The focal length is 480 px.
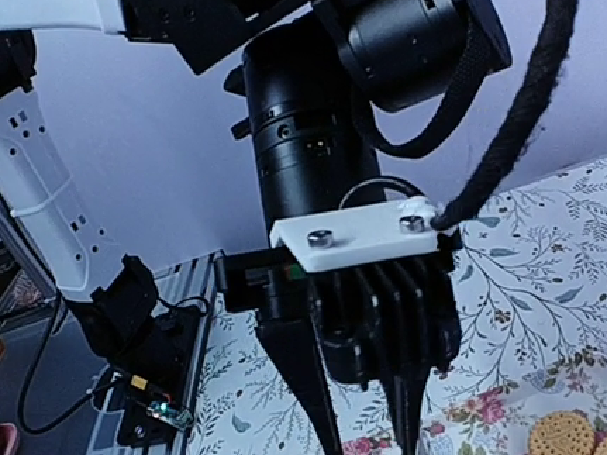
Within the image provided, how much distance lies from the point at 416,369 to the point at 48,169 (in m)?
0.362

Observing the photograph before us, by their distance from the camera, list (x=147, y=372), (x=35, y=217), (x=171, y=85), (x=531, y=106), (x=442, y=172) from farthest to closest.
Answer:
(x=442, y=172)
(x=171, y=85)
(x=147, y=372)
(x=35, y=217)
(x=531, y=106)

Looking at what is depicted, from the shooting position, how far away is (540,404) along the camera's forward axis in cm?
31.6

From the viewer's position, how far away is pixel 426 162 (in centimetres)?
61.6

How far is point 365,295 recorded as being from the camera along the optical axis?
0.365ft

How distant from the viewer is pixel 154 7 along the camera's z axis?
0.186 metres

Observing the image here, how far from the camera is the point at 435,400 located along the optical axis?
0.364 m

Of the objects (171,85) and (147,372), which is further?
(171,85)

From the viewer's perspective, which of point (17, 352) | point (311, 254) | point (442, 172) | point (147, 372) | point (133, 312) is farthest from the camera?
point (17, 352)

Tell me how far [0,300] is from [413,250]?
1.042m

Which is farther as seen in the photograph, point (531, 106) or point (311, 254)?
point (311, 254)

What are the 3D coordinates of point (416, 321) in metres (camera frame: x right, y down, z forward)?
(0.026, 0.021, 0.106)

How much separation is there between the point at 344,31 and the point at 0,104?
28.9 cm

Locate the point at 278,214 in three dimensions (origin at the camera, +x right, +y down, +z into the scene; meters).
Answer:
(-0.011, -0.005, 0.203)

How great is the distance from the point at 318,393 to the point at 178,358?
0.361 meters

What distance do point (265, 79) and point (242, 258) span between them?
83mm

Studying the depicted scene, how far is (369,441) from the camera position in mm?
340

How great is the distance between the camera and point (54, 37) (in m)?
0.525

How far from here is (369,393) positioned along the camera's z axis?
15.59 inches

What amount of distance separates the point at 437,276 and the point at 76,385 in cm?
57.8

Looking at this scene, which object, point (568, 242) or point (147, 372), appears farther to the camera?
point (147, 372)

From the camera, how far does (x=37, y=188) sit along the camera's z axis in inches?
14.04

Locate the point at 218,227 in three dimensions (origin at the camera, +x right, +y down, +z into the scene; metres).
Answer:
(-0.120, 0.000, 0.678)
